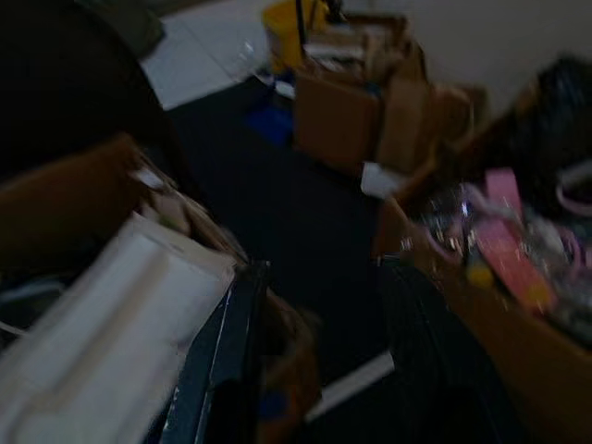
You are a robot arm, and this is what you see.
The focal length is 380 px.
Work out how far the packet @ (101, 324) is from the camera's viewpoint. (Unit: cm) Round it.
About 29 cm
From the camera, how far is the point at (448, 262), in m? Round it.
About 0.52 m
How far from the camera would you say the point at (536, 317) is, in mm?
About 474 mm
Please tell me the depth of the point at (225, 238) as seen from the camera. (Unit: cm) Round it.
About 32 cm
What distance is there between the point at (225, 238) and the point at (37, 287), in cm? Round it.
About 21 cm
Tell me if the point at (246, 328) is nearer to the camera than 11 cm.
Yes
